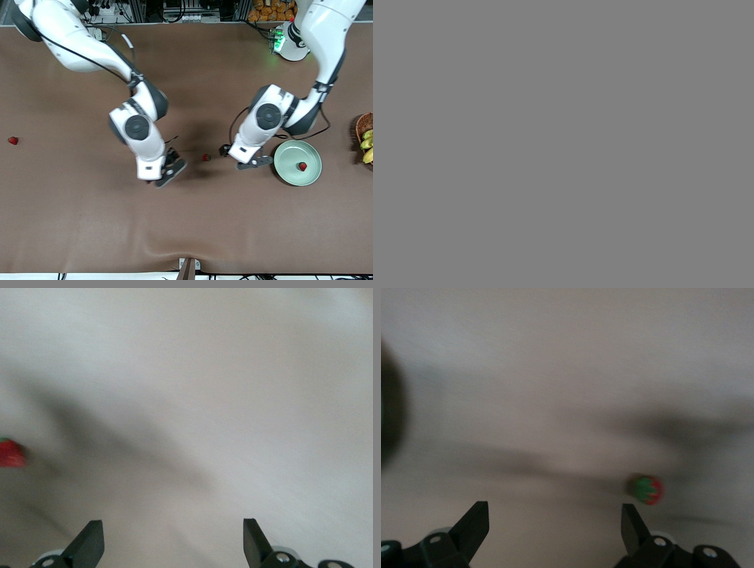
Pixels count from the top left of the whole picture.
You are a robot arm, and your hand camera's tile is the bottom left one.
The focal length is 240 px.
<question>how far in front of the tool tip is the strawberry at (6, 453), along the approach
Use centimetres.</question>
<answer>approx. 8.9 centimetres</answer>
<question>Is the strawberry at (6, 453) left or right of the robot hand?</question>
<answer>left</answer>
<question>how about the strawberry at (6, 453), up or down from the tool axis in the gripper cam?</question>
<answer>up</answer>
